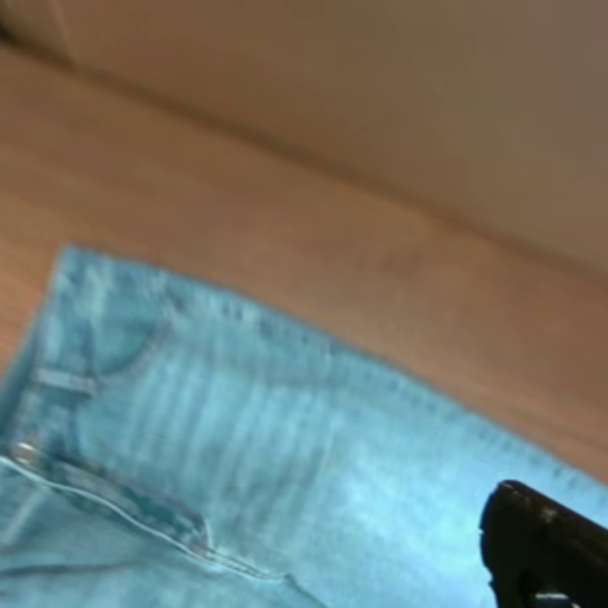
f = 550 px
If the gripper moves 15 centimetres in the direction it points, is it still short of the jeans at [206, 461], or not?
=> Yes.
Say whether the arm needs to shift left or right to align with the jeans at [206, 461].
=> Left.
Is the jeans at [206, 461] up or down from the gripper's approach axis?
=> Down.
